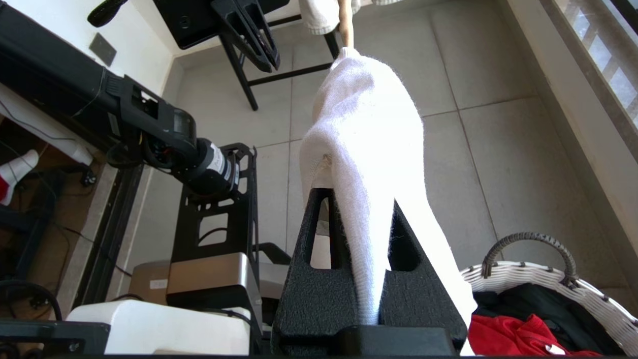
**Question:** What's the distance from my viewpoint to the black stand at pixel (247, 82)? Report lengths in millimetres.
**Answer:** I'd say 1311 mm.

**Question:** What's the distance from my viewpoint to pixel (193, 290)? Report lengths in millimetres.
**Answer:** I'd say 527 mm.

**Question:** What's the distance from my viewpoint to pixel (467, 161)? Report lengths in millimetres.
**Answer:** I'd say 1025 mm.

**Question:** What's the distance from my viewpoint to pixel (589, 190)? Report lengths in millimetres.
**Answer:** I'd say 855 mm.

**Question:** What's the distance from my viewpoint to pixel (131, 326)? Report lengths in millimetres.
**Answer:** I'd say 297 mm.

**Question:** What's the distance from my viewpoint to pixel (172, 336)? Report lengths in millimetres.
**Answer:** I'd say 345 mm.

